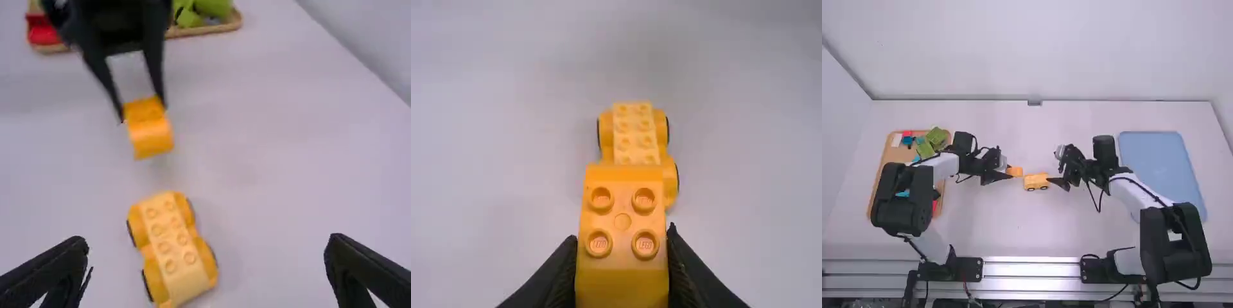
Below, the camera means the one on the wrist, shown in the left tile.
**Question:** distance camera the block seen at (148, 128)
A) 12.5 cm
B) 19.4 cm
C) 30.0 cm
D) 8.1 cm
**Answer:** B)

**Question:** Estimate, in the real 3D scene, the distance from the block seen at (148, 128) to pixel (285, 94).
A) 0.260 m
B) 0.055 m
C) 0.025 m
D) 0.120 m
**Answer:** A)

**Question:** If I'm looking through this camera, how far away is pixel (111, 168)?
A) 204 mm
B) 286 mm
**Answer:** B)

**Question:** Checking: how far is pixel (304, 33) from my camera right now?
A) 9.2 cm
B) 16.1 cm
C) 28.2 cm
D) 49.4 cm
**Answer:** D)

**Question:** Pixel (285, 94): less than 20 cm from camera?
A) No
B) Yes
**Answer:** A)

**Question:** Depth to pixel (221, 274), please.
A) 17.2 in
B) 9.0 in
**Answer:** B)

